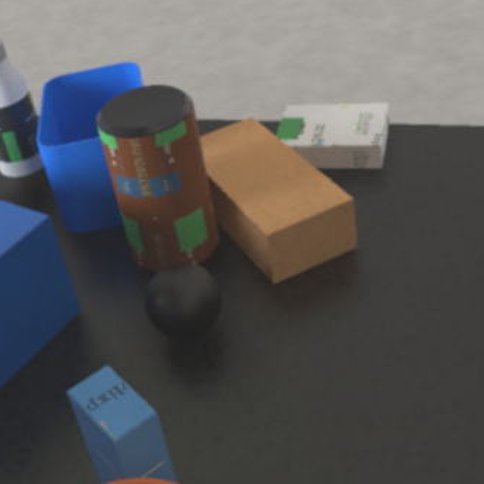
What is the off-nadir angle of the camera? 53 degrees
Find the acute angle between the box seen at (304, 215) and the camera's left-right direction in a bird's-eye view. 62 degrees
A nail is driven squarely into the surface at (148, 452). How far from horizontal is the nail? 0 degrees
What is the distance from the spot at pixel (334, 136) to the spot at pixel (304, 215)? 13.7 cm
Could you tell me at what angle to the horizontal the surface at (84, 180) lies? 90 degrees
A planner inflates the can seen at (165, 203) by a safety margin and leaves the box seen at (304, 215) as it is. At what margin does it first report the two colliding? 0.7 cm
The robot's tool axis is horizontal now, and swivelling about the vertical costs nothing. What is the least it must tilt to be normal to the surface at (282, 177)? 90 degrees
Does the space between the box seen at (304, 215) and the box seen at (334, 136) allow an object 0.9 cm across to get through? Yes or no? No
